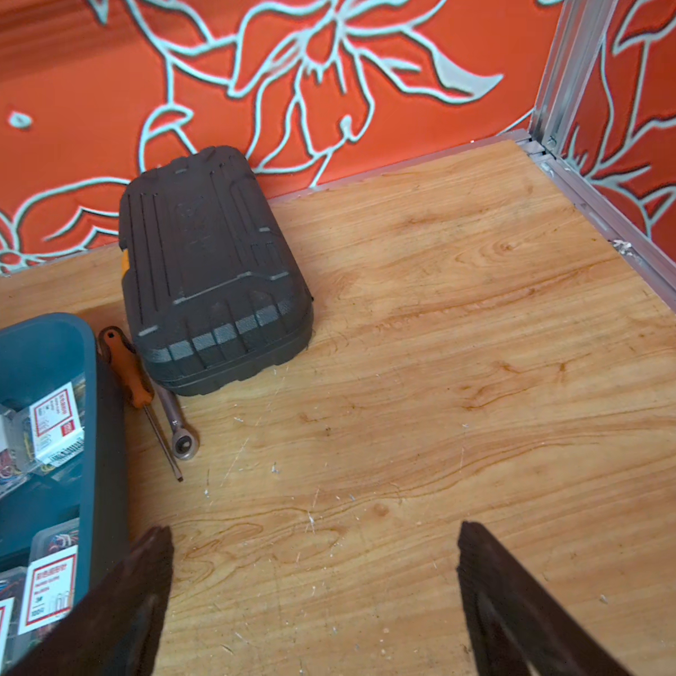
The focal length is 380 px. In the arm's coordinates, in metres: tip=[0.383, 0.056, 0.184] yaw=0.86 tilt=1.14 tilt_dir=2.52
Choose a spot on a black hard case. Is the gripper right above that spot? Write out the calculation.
Black hard case: at (209, 274)
Spot straight below the gripper: (370, 607)
Offset right in the picture ≈ -0.108 m
Offset up in the picture ≈ 0.202 m
Picture right, in the arm's axes = (cos(yaw), sin(yaw)) = (cos(0.86), sin(0.86)) = (0.652, 0.758)
Picture up, in the arm's axes = (-sin(yaw), cos(yaw)) = (-0.758, 0.652)
Move = offset right · picture right + offset up · picture up = -0.108 · (0.652, 0.758) + 0.202 · (-0.758, 0.652) = (-0.224, 0.050) m
Goal = tip + move = (0.383, 0.056) + (-0.224, 0.050) = (0.159, 0.106) m
Distance to move = √((-0.224)² + 0.050²) = 0.230 m
Lined up (within 0.02 m)? 0.230 ≥ 0.02, so no
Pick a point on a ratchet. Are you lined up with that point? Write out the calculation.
Ratchet: at (179, 428)
Spot straight below the gripper: (370, 607)
Offset right in the picture ≈ -0.143 m
Offset up in the picture ≈ 0.111 m
Picture right, in the arm's axes = (cos(yaw), sin(yaw)) = (cos(0.86), sin(0.86)) = (0.652, 0.758)
Picture up, in the arm's axes = (-sin(yaw), cos(yaw)) = (-0.758, 0.652)
Move = offset right · picture right + offset up · picture up = -0.143 · (0.652, 0.758) + 0.111 · (-0.758, 0.652) = (-0.177, -0.036) m
Goal = tip + move = (0.383, 0.056) + (-0.177, -0.036) = (0.206, 0.020) m
Distance to move = √((-0.177)² + (-0.036)²) = 0.181 m
Lined up (within 0.02 m)? 0.181 ≥ 0.02, so no
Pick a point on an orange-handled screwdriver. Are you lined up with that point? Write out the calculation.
Orange-handled screwdriver: at (129, 374)
Spot straight below the gripper: (370, 607)
Offset right in the picture ≈ -0.192 m
Offset up in the picture ≈ 0.154 m
Picture right, in the arm's axes = (cos(yaw), sin(yaw)) = (cos(0.86), sin(0.86)) = (0.652, 0.758)
Picture up, in the arm's axes = (-sin(yaw), cos(yaw)) = (-0.758, 0.652)
Move = offset right · picture right + offset up · picture up = -0.192 · (0.652, 0.758) + 0.154 · (-0.758, 0.652) = (-0.242, -0.045) m
Goal = tip + move = (0.383, 0.056) + (-0.242, -0.045) = (0.141, 0.011) m
Distance to move = √((-0.242)² + (-0.045)²) = 0.246 m
Lined up (within 0.02 m)? 0.246 ≥ 0.02, so no
